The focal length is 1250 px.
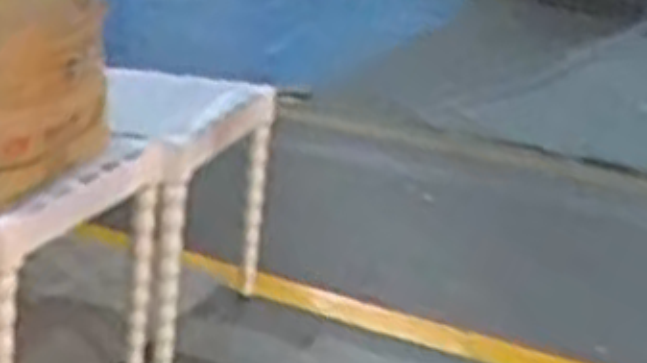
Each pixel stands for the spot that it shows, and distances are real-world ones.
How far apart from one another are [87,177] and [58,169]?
0.382 ft

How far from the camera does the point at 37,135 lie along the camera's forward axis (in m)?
1.626

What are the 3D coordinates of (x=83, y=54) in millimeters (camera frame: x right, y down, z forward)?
(-334, -176, 1718)

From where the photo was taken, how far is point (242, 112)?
2.259 meters

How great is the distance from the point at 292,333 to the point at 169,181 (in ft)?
1.829

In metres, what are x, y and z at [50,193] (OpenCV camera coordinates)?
(-0.367, 0.016, 1.666)

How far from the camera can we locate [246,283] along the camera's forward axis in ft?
8.246

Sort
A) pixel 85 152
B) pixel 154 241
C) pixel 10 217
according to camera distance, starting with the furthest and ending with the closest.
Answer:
pixel 154 241
pixel 85 152
pixel 10 217

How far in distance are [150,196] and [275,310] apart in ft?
1.845

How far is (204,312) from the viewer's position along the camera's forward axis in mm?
2383

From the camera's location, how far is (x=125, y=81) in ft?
7.033

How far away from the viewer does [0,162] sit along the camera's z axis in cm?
162.1

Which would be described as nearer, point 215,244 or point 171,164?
point 171,164

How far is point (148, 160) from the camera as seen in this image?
1.971 meters

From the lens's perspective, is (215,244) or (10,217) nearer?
(10,217)

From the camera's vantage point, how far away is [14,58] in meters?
1.574

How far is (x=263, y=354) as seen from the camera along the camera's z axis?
2.309m

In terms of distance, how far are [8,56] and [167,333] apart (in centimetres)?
68.5

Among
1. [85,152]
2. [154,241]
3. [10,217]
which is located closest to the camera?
[10,217]

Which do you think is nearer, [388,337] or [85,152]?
[85,152]

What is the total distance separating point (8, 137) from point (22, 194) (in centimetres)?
9.8

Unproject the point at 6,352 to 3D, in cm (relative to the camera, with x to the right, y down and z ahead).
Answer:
(-42.1, 22.8, 164.9)

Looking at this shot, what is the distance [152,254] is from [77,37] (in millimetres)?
504
